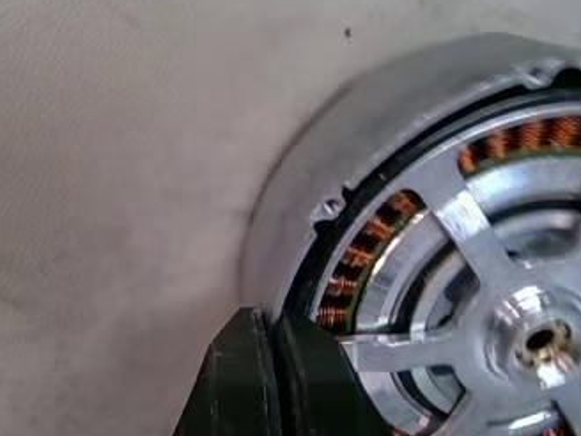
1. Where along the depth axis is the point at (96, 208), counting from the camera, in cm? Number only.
10.3
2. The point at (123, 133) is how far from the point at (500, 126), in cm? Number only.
5.3
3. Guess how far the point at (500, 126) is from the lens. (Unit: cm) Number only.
10.1
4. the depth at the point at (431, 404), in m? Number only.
0.117
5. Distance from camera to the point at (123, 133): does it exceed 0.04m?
Yes.
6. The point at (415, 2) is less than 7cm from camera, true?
No.
